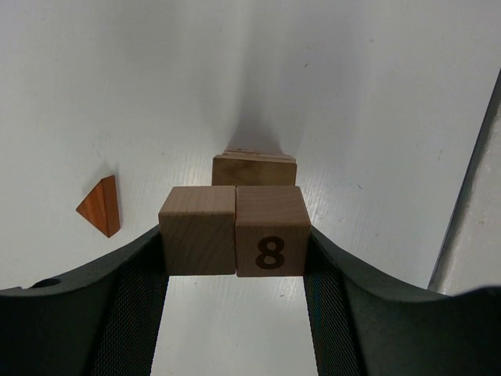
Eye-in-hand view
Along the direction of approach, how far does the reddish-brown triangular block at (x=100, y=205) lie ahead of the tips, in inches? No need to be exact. 4 inches
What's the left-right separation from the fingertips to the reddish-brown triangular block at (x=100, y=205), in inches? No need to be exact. 5 inches to the left
